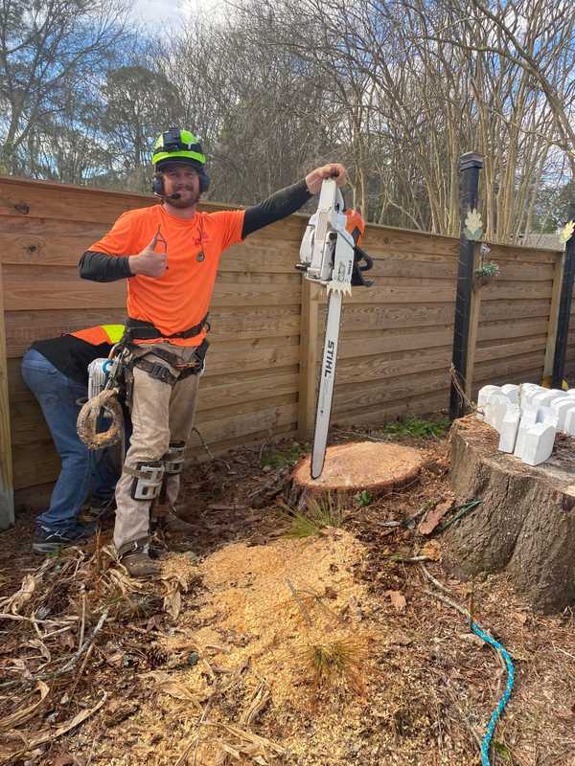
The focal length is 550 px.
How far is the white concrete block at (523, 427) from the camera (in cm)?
264.1
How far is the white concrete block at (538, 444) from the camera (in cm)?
257.2
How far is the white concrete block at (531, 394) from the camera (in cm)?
313.7
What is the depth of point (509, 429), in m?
2.664
